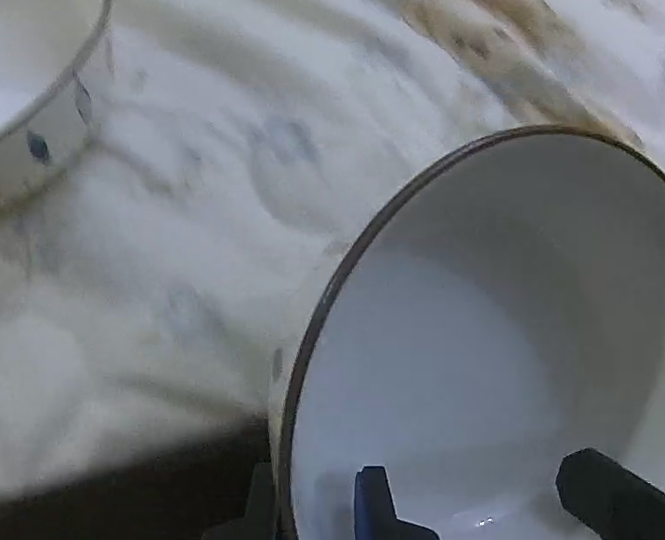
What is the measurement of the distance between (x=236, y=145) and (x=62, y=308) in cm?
8.5

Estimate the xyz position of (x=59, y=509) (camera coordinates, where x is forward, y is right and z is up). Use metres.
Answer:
(0.146, -0.089, -0.075)

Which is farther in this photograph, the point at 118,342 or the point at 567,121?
the point at 567,121

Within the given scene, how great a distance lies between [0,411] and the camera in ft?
0.502

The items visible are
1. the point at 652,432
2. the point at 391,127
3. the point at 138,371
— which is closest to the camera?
the point at 652,432

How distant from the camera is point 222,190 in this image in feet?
0.613

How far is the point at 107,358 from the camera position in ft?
0.536

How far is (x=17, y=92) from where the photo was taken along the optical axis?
0.621ft

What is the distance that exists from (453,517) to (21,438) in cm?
13.9

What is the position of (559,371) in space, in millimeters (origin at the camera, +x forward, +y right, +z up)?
(135, 62, -26)

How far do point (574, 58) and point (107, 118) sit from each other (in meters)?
0.197

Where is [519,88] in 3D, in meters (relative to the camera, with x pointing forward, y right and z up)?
(0.212, 0.079, 0.079)

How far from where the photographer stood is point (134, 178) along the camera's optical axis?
0.184 m

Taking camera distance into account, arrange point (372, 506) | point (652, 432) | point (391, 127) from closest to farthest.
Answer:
point (372, 506), point (652, 432), point (391, 127)

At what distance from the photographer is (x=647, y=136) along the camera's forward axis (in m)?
0.203

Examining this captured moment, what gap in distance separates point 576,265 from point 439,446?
0.058m

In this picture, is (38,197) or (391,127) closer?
(38,197)

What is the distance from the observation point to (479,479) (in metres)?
0.132

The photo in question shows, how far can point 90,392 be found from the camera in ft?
0.523

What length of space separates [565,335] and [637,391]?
2.6cm

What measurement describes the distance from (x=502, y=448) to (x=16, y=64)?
23.6 centimetres

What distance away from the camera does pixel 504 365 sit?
133 mm

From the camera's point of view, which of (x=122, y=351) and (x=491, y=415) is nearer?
(x=491, y=415)
